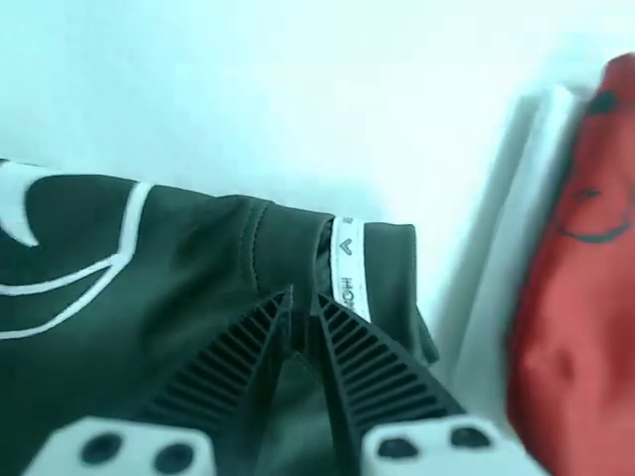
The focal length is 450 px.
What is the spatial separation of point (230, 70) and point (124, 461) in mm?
132

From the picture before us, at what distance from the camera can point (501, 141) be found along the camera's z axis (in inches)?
6.55

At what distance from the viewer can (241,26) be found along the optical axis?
0.160 meters

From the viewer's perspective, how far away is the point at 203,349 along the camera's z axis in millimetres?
101

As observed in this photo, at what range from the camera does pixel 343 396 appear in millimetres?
90

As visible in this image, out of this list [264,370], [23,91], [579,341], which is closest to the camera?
[264,370]

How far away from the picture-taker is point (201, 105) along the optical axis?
0.529 feet

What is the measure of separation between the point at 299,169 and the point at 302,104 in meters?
0.023

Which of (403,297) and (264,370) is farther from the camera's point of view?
(403,297)

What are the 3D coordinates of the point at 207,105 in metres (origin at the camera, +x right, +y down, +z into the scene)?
(-0.043, -0.048, 0.161)

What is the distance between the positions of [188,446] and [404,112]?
5.20 inches

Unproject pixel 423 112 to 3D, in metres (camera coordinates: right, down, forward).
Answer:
(0.035, -0.046, 0.165)

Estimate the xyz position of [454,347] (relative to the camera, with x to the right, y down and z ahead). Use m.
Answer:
(0.049, 0.042, 0.173)

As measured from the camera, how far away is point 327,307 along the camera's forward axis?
0.121 meters

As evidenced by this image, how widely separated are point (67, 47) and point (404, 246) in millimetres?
136

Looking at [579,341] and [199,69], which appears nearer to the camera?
[579,341]

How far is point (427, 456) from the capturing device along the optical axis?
7.2cm

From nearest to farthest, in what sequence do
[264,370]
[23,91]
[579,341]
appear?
[264,370], [579,341], [23,91]

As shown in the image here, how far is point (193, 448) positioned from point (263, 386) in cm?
3.4

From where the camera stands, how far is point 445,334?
17.2 centimetres

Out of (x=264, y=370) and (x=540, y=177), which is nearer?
(x=264, y=370)

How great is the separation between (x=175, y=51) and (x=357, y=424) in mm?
140

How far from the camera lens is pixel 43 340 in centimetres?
14.4
